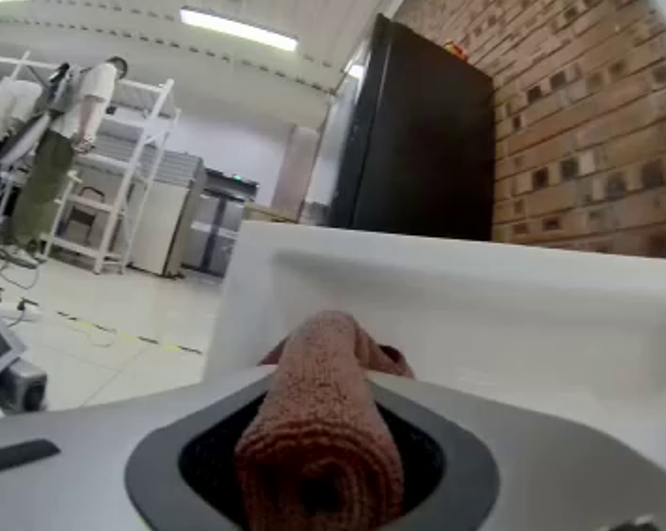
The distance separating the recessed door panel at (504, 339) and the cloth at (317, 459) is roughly 4.8 in.
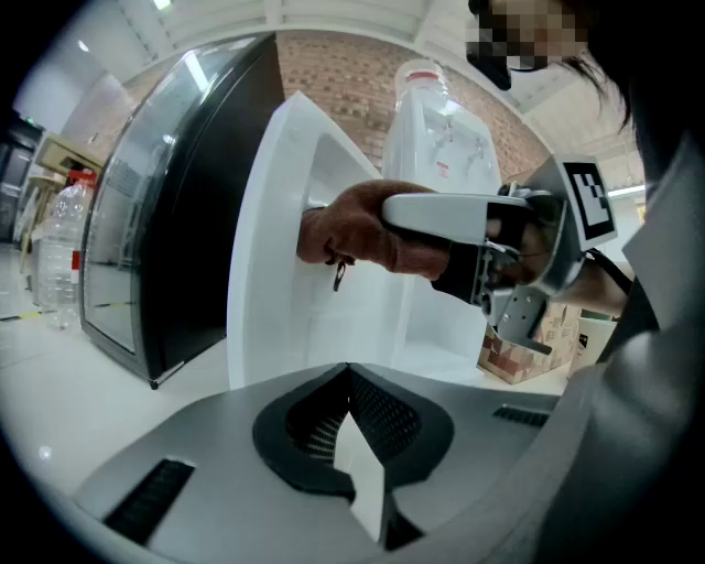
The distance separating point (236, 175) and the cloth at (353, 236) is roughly 20.3 in.
